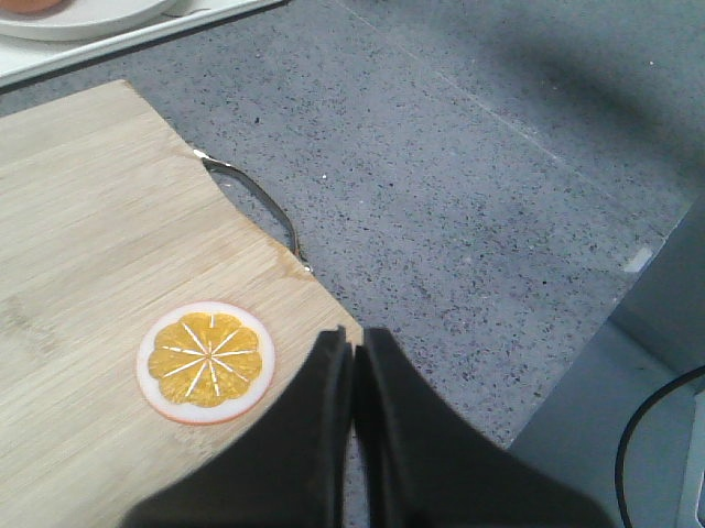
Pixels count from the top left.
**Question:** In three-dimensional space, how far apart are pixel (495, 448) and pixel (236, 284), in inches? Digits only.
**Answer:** 8.3

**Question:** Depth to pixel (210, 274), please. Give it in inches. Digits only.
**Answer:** 10.6

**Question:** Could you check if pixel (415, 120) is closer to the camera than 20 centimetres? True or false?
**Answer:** False.

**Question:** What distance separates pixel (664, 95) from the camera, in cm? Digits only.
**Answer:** 48.1

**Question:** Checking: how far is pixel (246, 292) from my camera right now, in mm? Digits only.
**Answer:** 267

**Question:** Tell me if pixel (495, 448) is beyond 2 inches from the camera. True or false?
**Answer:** True.

